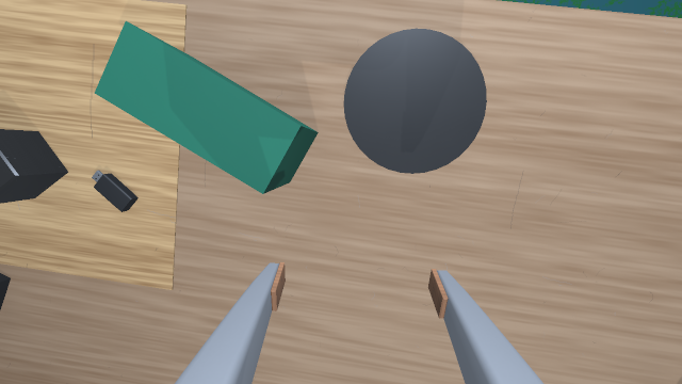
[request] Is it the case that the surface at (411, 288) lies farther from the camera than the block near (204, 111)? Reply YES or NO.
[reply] YES
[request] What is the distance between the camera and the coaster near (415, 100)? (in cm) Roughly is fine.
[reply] About 21 cm from the camera.
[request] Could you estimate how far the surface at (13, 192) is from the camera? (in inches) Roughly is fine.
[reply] Depth: 9 in.
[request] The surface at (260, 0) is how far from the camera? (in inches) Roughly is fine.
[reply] Roughly 9 in.
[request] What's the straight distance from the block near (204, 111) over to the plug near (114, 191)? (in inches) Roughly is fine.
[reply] 5 in
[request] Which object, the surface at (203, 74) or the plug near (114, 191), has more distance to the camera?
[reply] The plug near (114, 191) sits farther back.
